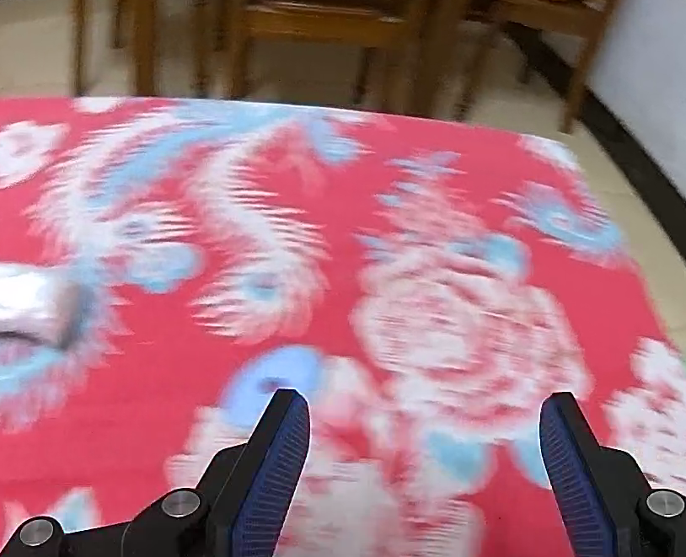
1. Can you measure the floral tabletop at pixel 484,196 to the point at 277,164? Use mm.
135
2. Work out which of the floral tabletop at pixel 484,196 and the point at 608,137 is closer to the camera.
floral tabletop at pixel 484,196
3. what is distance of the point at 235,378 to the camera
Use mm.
216
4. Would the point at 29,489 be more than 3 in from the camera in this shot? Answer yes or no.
Yes
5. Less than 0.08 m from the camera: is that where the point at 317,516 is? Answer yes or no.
No
